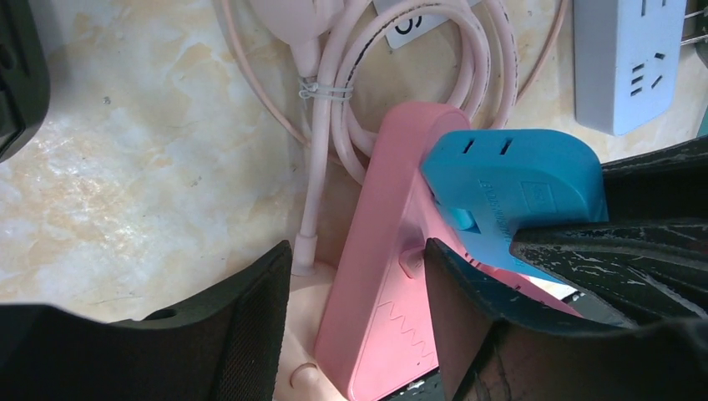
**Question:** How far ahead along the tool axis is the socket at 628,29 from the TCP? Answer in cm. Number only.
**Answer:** 9.2

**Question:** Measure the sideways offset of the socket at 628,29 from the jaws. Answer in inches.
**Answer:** 5.1 right

